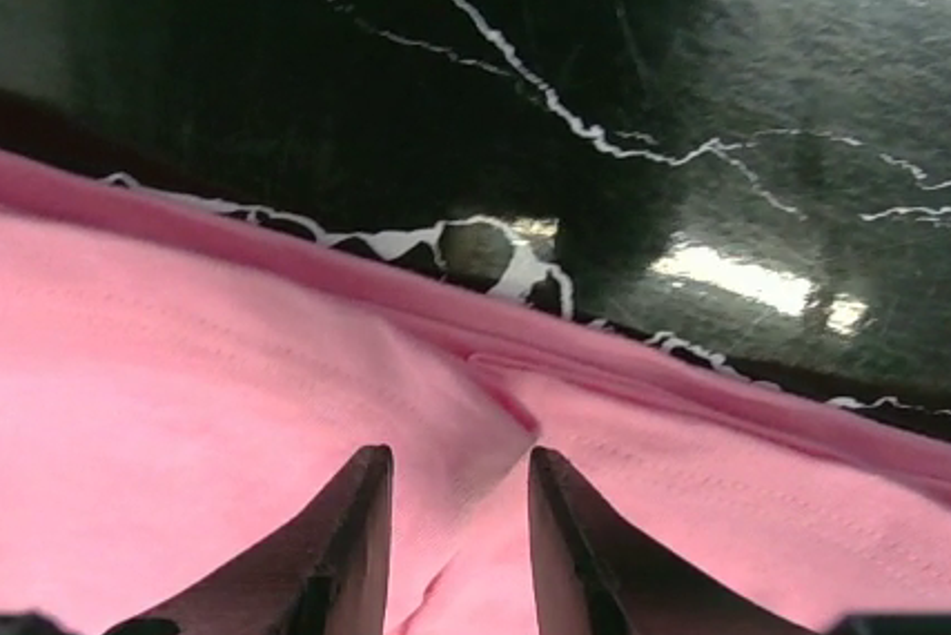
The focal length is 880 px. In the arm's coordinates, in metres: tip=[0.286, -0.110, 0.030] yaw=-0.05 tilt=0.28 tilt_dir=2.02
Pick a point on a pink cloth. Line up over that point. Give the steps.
Pink cloth: pixel (125, 379)
Where the gripper would land: (466, 428)
Offset right in the image ~ -0.064 m
Offset up in the image ~ 0.005 m
Image right, in the arm's axes = (cos(yaw), sin(yaw)) = (cos(-0.05), sin(-0.05)) = (0.999, -0.050)
Image up, in the arm's axes = (-sin(yaw), cos(yaw)) = (0.050, 0.999)
Move = offset right * image right + offset up * image up = -0.064 * (0.999, -0.050) + 0.005 * (0.050, 0.999) = (-0.064, 0.008) m
Goal = tip + move = (0.286, -0.110) + (-0.064, 0.008) = (0.222, -0.102) m
Length of the move = sqrt((-0.064)**2 + 0.008**2) = 0.064 m
Lined up already (within 0.02 m)? 0.064 >= 0.02, so no
